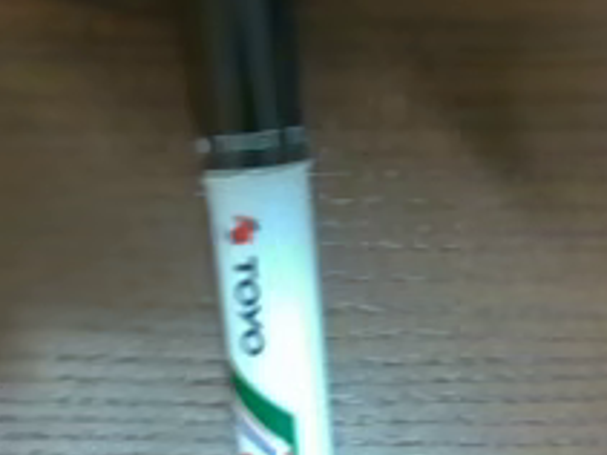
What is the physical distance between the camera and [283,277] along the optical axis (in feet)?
0.424

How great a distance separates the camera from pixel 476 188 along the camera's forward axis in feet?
0.475

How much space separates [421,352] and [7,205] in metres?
0.068

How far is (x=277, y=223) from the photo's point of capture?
0.128m

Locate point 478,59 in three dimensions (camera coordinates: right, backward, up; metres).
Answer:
(0.026, -0.142, 0.025)

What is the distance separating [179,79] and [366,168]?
1.21 inches

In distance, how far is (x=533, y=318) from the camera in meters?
0.148

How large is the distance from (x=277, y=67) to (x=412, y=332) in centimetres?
4.7

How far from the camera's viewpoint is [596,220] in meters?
0.147

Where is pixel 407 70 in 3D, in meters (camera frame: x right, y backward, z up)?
(0.015, -0.141, 0.023)

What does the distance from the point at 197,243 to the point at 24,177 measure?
2.7 centimetres

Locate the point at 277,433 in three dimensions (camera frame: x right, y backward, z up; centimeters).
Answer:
(-0.4, -13.3, -3.0)

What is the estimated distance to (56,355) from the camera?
0.471ft

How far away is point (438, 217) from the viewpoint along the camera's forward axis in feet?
0.476

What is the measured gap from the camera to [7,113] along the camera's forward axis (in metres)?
0.138

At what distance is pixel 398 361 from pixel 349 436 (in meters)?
0.015

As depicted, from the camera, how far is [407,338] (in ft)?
0.483

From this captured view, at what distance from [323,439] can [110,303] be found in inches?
1.52
